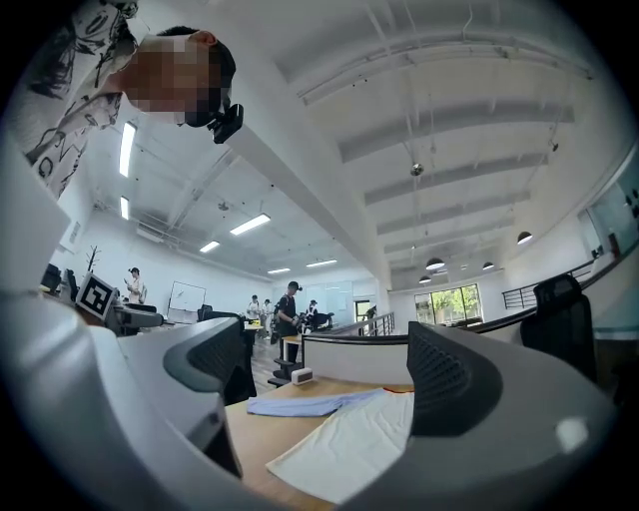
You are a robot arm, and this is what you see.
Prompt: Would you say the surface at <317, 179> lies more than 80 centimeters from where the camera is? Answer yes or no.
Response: yes

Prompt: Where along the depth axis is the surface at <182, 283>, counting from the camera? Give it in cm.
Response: Approximately 413.1 centimeters.

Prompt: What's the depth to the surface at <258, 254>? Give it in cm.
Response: The surface at <258, 254> sits about 659.0 centimeters away.

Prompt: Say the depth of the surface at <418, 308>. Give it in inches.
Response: Close to 207.8 inches.

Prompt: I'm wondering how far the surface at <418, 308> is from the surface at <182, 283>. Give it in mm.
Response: Roughly 8963 millimeters.

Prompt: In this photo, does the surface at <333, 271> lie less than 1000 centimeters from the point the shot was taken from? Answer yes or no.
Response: yes

